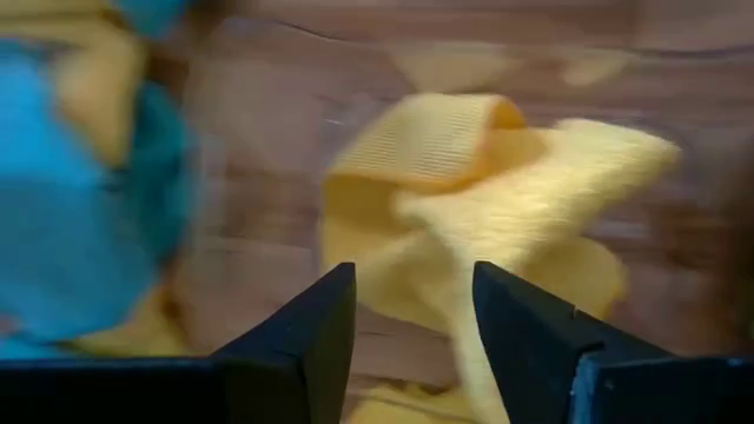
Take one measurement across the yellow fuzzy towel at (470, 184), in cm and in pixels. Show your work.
Actual size ≈ 17.0 cm
Opposite edges: (389, 110), (606, 310)
Size in pixels = √((606 - 389)² + (310 - 110)²) = 295 px
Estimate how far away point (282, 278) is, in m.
0.290
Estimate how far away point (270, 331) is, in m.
0.066
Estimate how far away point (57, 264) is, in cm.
23.2
